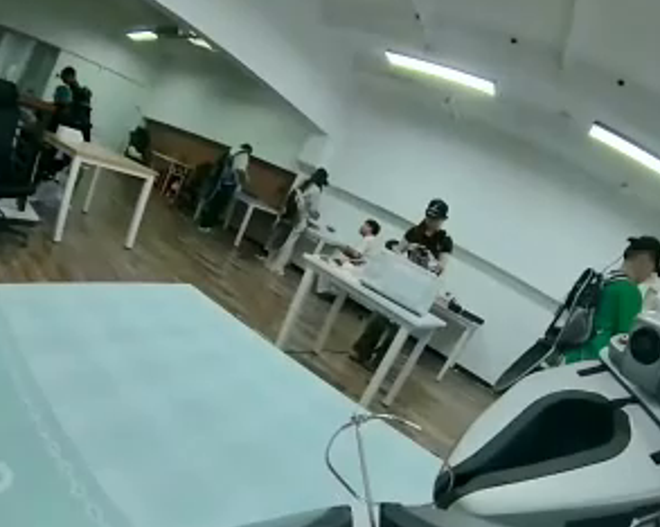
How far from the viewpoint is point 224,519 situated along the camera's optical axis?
261 mm

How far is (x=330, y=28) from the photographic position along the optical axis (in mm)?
4037

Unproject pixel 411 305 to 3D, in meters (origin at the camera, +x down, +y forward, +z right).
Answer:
(0.231, 1.906, 0.465)

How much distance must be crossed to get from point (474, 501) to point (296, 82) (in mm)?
4618

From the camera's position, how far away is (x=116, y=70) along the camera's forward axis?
4688mm

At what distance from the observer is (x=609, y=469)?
0.086 meters

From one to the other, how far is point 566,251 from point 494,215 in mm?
977

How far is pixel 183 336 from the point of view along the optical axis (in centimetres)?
56.0

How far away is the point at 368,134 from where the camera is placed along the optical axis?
4.758 m

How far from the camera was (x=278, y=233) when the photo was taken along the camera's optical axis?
175.83 inches

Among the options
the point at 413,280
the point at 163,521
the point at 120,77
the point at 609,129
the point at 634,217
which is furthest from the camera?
the point at 120,77

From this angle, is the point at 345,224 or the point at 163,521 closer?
the point at 163,521

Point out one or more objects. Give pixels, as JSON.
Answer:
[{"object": "glasses", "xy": [354, 447]}]

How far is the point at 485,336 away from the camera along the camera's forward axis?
3.797 metres

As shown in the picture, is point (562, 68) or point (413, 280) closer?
point (413, 280)

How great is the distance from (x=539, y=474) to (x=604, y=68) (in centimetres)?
376.5

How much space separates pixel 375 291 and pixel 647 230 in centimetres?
372.2

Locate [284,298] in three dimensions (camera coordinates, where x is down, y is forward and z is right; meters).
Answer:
(0.353, 3.520, -0.470)
